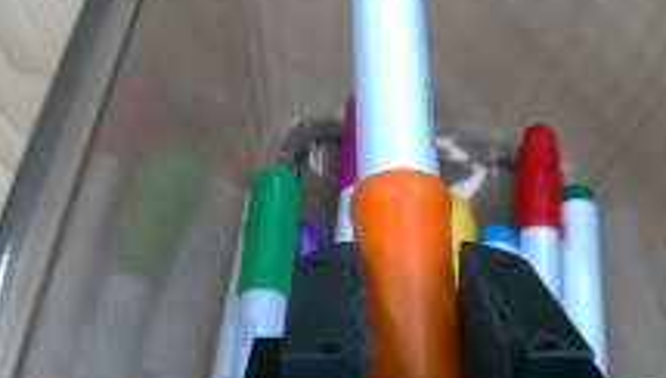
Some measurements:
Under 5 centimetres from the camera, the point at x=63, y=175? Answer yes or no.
no
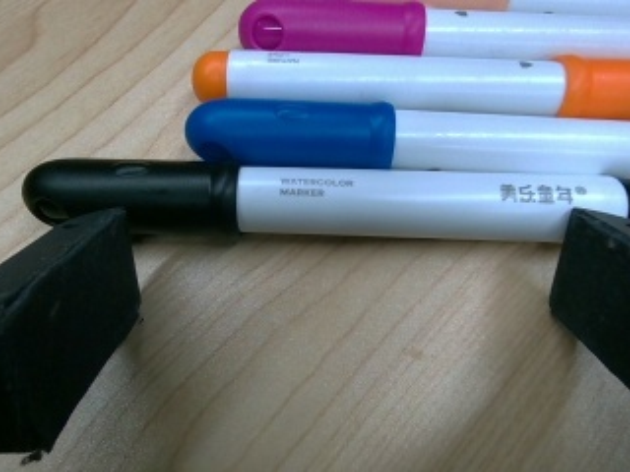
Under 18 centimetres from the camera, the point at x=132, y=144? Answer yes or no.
yes
